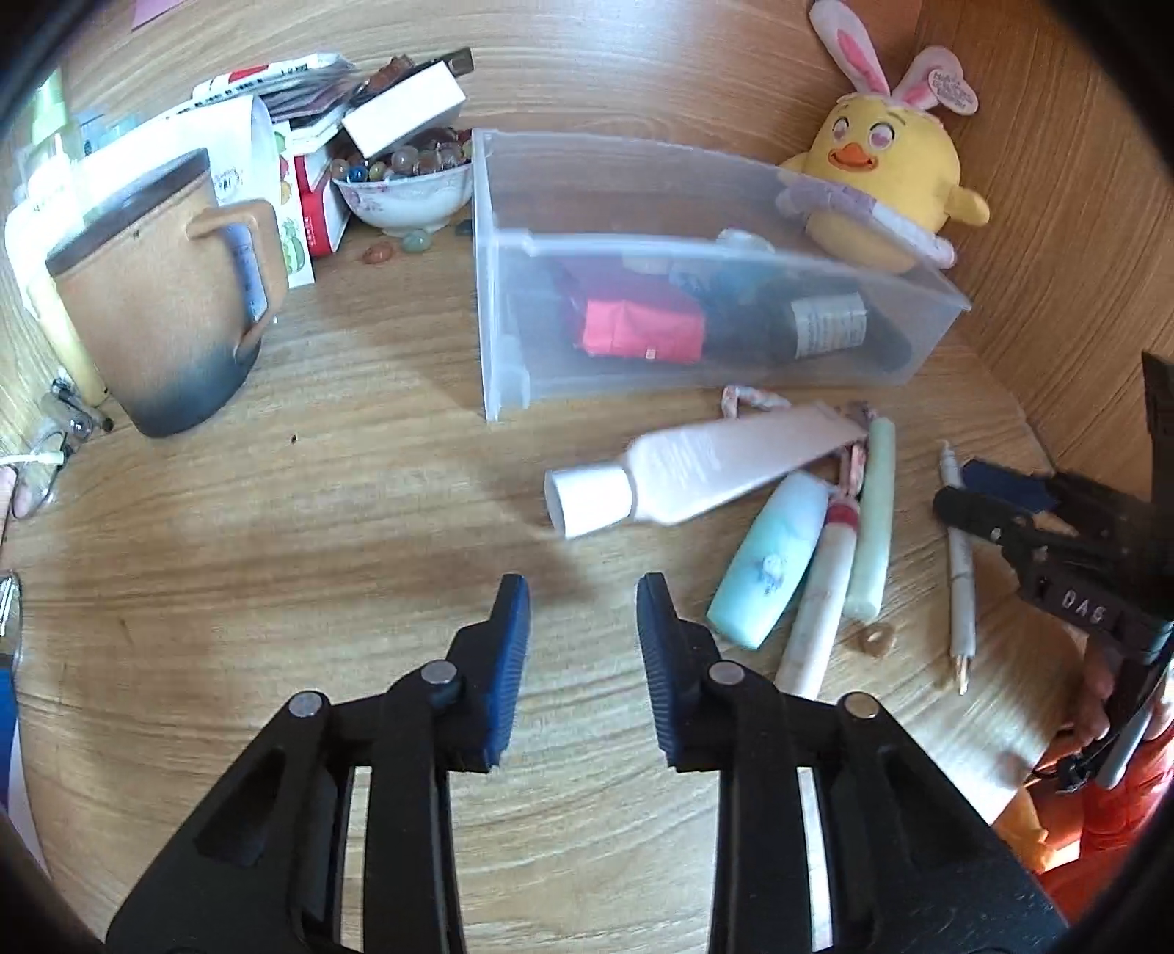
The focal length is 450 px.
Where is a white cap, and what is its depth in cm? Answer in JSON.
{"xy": [585, 498], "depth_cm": 13.7}
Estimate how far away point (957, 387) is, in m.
0.249
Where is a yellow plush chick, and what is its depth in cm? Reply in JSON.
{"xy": [878, 144], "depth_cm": 22.7}
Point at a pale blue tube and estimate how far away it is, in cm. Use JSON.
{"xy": [764, 574], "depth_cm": 13.4}
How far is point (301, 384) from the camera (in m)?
0.176
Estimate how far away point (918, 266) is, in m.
0.198
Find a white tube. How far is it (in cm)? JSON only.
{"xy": [813, 634], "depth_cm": 12.4}
